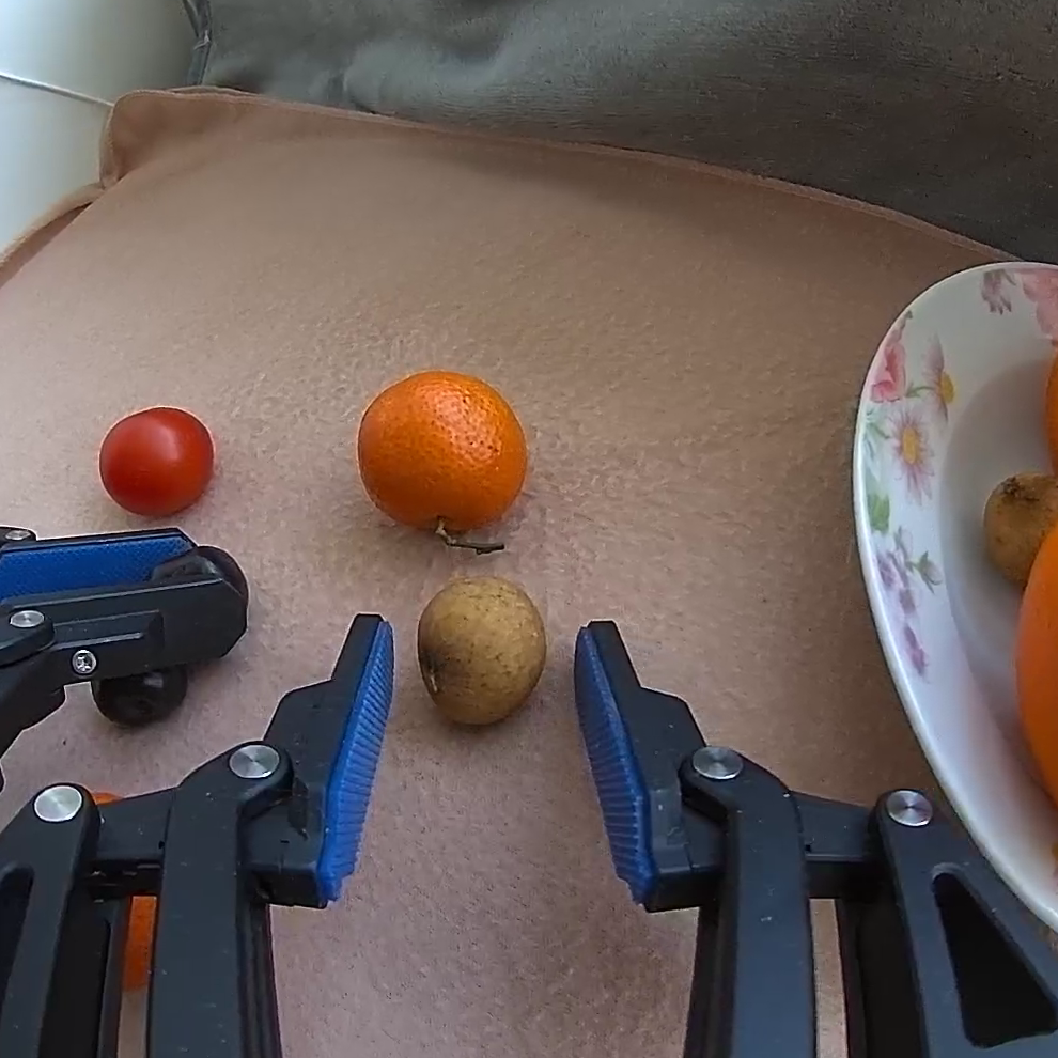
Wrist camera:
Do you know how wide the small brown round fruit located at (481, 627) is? My estimate is 2.3 cm.
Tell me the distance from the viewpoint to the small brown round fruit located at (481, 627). About 11.4 cm from the camera.
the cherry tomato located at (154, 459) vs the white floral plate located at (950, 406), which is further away The cherry tomato.
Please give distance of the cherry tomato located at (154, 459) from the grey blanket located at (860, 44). 22.3 cm
